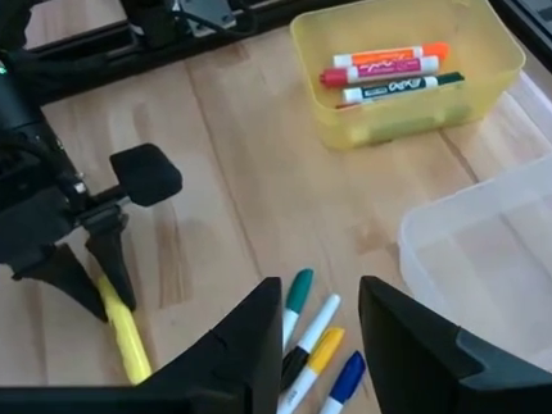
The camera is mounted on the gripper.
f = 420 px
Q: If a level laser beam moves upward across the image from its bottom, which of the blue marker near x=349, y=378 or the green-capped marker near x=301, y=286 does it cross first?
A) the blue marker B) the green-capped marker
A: A
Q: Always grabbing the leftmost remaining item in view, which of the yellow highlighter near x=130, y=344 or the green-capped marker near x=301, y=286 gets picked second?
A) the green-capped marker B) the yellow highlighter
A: A
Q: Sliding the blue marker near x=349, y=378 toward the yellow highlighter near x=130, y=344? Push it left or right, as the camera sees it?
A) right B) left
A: B
